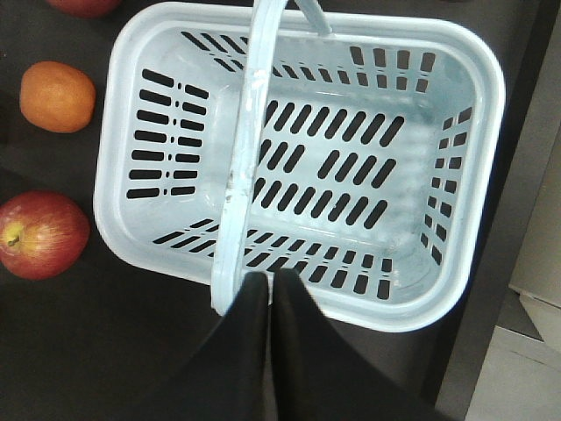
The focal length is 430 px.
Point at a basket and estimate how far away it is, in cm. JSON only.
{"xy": [330, 157], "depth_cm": 42.6}
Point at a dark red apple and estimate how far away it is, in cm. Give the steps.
Position in the image: (44, 227)
Edge pixels: (45, 191), (45, 278)
Span in pixels = 278 − 191 = 87 px
Physical span ≈ 9.2 cm
Distance from the camera = focal length × physical span / span in pixels = 430 × 9.2 / 87 = 45.5 cm
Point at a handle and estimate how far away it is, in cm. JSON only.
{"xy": [237, 231], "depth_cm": 19.8}
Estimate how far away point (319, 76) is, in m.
0.382
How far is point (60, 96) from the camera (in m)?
0.445
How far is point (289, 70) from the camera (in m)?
0.384
